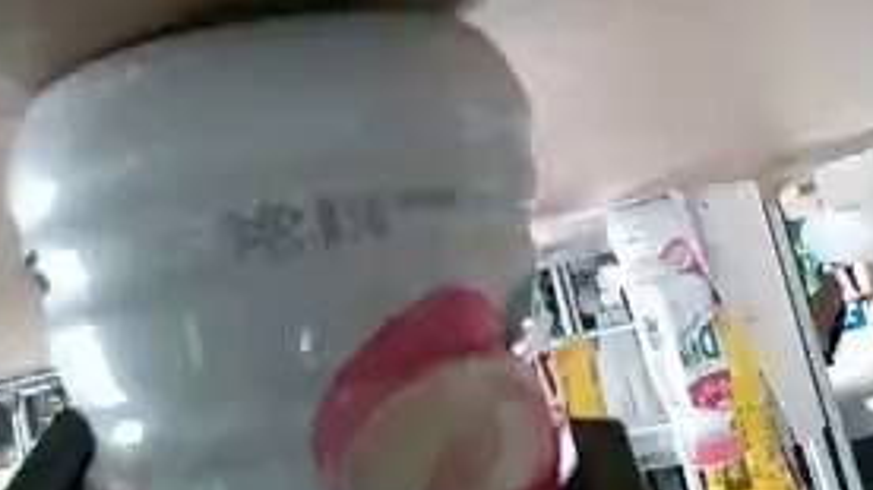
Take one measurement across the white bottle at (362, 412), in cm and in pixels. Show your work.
Physical size: about 4.3 cm
Opposite edges: (99, 437), (540, 396)
Apparent size = sqrt((540 - 99)^2 + (437 - 396)^2) = 443 px
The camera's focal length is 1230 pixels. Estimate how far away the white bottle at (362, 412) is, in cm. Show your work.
Distance = focal length * physical size / apparent size = 1230 * 4.3 / 443 = 11.9 cm
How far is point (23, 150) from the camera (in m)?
0.125
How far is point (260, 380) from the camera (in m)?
0.112
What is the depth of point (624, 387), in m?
0.989
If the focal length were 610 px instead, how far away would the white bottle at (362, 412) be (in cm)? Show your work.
Distance = focal length * physical size / apparent size = 610 * 4.3 / 443 = 5.9 cm
